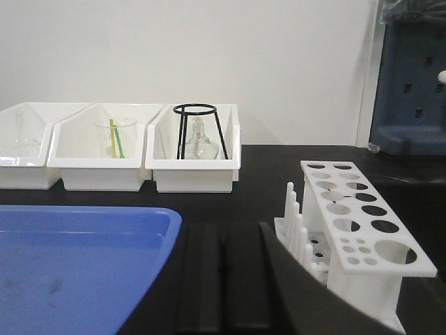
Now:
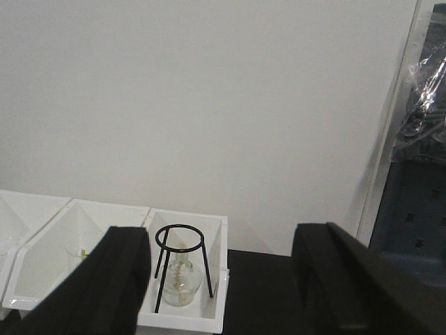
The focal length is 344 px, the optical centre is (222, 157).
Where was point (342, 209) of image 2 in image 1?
[343, 91]
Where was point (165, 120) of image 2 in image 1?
[170, 21]
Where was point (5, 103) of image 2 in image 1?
[23, 22]
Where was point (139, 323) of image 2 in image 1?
[167, 167]
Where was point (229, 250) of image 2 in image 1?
[242, 145]
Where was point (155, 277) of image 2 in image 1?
[177, 144]
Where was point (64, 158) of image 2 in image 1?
[82, 71]
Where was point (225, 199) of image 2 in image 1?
[233, 94]
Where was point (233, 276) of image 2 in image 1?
[246, 158]
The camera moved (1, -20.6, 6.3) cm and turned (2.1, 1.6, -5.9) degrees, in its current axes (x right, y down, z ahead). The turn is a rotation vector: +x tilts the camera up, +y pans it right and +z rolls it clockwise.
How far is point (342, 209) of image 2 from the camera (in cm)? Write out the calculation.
Same point in image 1: (343, 91)
Lens distortion: small
Corrected for the turn = (343, 91) rotated by (-2.1, -1.6, 5.9) degrees = (337, 117)
Parallax in y = 117 - 209 = -92 px
Pixels from centre = 117 - 157 = -40 px
Depth = (focal length * move down - pixels from centre * move ahead) / parallax = (344 * (-20.6) - (-40) * 6.3) / (-92) = (-7086.4 - (-252)) / (-92) = -6834.4 / (-92) = 74.3 cm
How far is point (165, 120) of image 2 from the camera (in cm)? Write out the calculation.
Same point in image 1: (170, 21)
Lens distortion: small
Corrected for the turn = (170, 21) rotated by (-2.1, -1.6, 5.9) degrees = (174, 30)
Parallax in y = 30 - 120 = -90 px
Pixels from centre = 30 - 157 = -127 px
Depth = (focal length * move down - pixels from centre * move ahead) / parallax = (344 * (-20.6) - (-127) * 6.3) / (-90) = (-7086.4 - (-800.1)) / (-90) = -6286.3 / (-90) = 69.8 cm
